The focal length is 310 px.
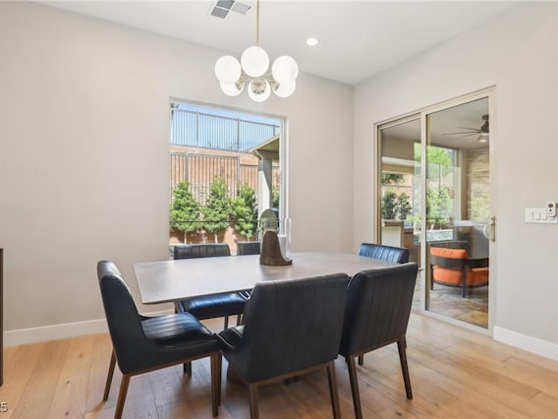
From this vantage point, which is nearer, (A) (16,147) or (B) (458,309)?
(A) (16,147)

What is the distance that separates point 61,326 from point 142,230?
1.08 meters

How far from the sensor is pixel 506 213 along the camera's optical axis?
2827mm

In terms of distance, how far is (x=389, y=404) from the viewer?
6.13 ft

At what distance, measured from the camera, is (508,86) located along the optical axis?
2.82m

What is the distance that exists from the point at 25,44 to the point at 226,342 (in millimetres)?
2995

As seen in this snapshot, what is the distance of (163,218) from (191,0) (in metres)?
2.01

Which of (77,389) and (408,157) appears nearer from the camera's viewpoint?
(77,389)

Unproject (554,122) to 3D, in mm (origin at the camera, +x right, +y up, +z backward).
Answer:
(2178, 689, -2539)

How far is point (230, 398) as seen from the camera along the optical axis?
6.19 ft

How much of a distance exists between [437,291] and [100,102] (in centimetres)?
400

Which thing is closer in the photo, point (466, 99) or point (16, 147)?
point (16, 147)

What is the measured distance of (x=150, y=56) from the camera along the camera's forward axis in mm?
3085

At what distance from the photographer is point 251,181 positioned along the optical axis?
3879 millimetres

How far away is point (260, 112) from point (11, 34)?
7.88 ft

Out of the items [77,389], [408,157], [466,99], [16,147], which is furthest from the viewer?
[408,157]

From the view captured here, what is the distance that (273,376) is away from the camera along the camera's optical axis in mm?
1462

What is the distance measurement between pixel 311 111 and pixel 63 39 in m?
2.76

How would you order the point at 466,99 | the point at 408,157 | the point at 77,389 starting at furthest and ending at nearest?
1. the point at 408,157
2. the point at 466,99
3. the point at 77,389

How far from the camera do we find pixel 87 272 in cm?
280

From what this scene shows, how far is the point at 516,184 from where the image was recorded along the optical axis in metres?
2.76

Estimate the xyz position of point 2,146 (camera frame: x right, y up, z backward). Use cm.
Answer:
(-232, 53, -248)

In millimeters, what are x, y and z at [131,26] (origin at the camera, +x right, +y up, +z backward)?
(-1461, 1807, -2981)
